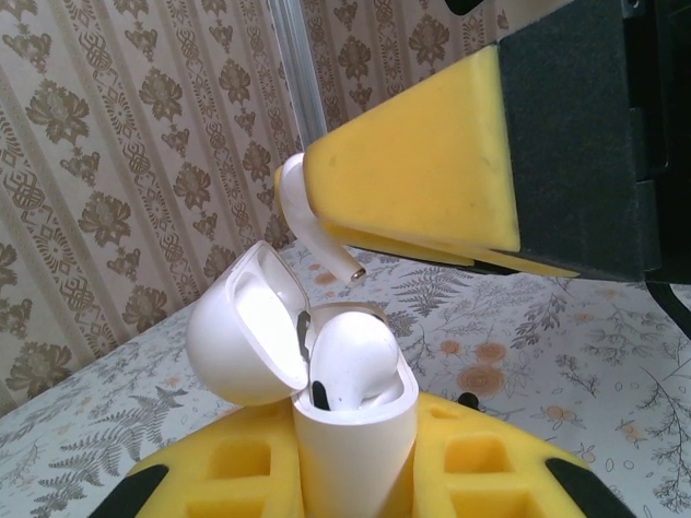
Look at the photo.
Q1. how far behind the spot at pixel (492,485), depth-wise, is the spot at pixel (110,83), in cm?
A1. 48.9

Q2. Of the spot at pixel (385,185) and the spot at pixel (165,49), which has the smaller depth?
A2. spot at pixel (385,185)

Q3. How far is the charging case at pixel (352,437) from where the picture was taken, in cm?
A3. 6.2

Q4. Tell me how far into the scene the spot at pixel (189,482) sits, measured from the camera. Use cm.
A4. 6.2

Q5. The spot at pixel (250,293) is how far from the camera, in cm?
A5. 7.6

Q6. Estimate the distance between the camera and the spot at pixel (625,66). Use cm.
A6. 7.8

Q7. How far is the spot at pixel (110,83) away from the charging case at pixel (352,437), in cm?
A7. 62.6

